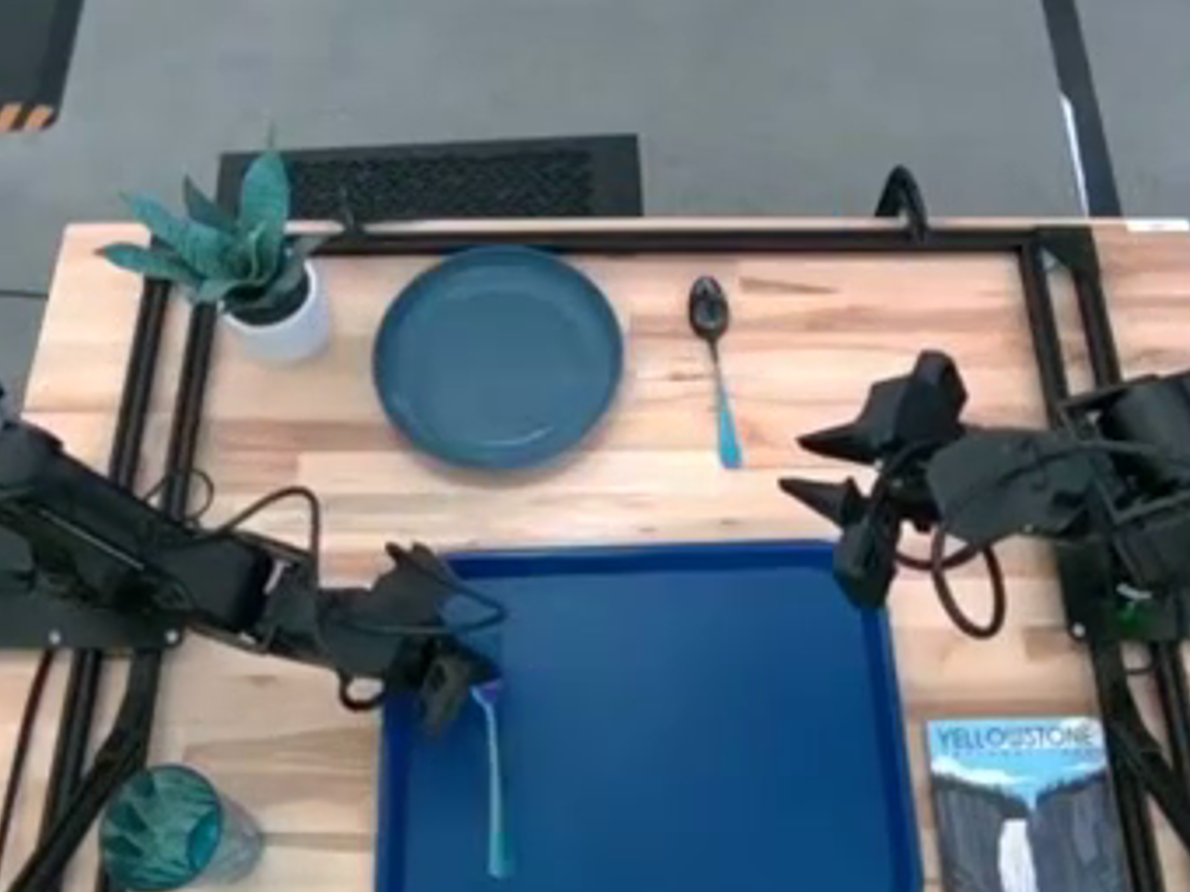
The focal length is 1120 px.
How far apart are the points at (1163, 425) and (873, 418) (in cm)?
15.8
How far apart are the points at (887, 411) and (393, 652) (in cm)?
44.3
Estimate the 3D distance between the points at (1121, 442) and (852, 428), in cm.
18.3
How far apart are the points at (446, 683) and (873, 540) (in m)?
0.35
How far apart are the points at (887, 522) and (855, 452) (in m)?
0.08
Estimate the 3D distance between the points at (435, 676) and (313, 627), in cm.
11.3
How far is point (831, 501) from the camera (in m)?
0.73
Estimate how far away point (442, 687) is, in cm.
83.8
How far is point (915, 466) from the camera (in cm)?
64.8
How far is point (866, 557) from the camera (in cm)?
67.5
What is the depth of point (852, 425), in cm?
76.9
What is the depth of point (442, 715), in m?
0.84
